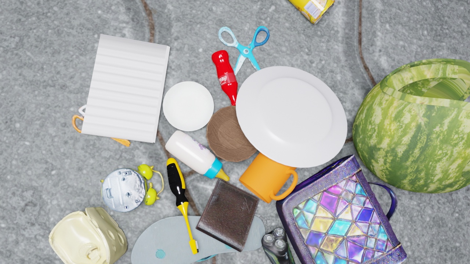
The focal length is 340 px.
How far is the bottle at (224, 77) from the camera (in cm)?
71.4
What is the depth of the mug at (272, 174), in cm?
66.9
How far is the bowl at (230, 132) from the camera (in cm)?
70.4
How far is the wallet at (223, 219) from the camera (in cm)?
66.5
